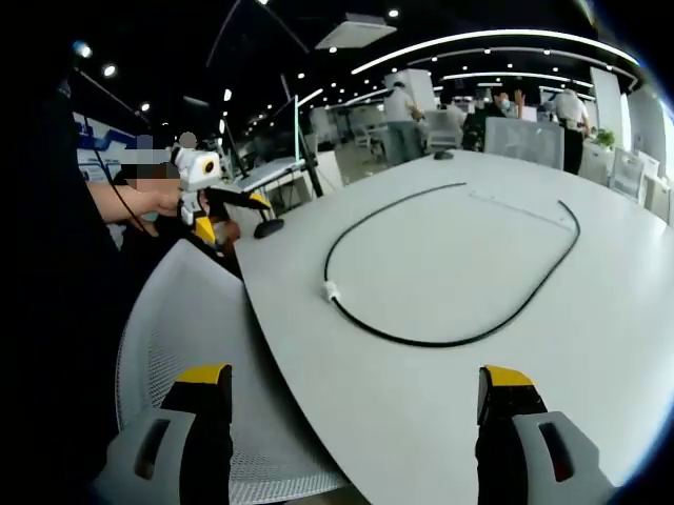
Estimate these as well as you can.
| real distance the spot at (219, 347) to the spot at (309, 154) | 764 mm. |
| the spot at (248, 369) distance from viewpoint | 263 mm. |
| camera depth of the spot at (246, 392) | 223 mm. |
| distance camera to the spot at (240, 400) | 206 mm. |
